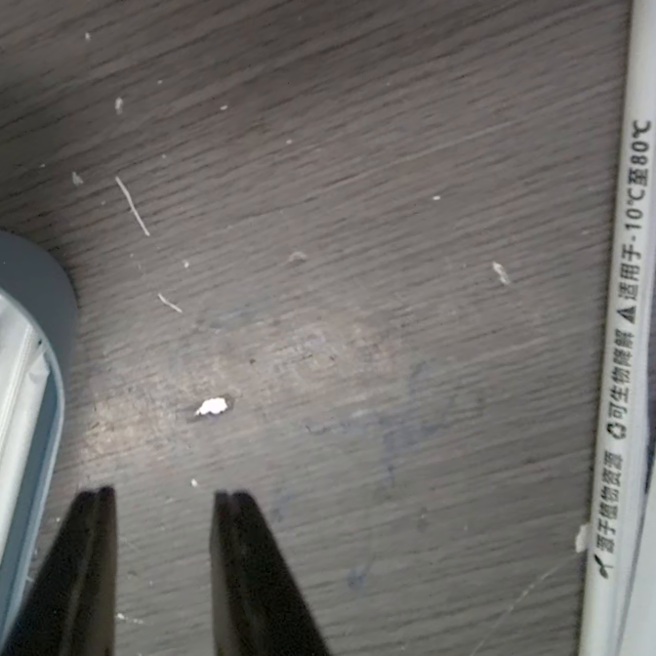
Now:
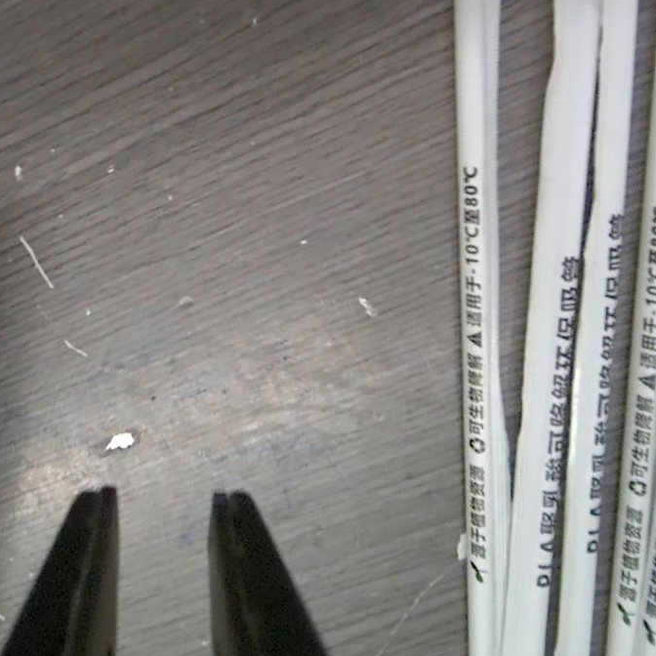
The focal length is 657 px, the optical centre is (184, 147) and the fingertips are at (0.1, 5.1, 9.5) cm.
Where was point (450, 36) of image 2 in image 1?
out of view
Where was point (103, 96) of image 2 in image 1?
[222, 22]
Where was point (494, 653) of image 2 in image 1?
[609, 653]
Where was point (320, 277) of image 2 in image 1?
[451, 238]
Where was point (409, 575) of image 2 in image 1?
[520, 565]
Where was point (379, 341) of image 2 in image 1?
[511, 312]
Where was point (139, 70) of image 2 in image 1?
out of view
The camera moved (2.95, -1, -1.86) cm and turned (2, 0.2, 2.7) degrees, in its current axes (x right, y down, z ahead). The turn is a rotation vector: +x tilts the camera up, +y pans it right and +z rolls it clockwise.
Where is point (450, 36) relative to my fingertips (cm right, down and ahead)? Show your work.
Match in image 1: out of view, so can't triangulate
Depth by eye ≈ 16.6 cm
Right of the camera ≈ 6.7 cm
Down from the camera ≈ -2.6 cm
From the fingertips = (right, down, depth) − fingertips = (6.7, -2.6, 16.6) − (0.1, 5.1, 9.5) = (6.6, -7.7, 7.1) cm
Would closing now pinch that exact spot? no
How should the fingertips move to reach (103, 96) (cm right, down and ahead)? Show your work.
Match in image 1: (222, 22)
Lens distortion: small
Without the rotation = (222, 22) rotated by (-2, -0.2, -2.7) degrees = (214, 44)
Shift in x = 214 − 103 = 111 px
Pixels from centre = 214 − 184 = 30 px
Depth = (focal length × move right − pixels from centre × move ahead) / shift = (657 × 2.95 − 30 × (-1.86)) / 111 = (1938.15 − (-55.8)) / 111 = 1993.95 / 111 = 18.0 cm
Right of the camera = (x − centre x) × depth / focal length = (103 − 184) × 18.0 / 657 = -2.2 cm
Down from the camera = (y − centre y) × depth / focal length = (96 − 147) × 18.0 / 657 = -1.4 cm
From the fingertips = (right, down, depth) − fingertips = (-2.2, -1.4, 18.0) − (0.1, 5.1, 9.5) = (-2.3, -6.5, 8.5) cm
Would closing now pinch that exact spot? no
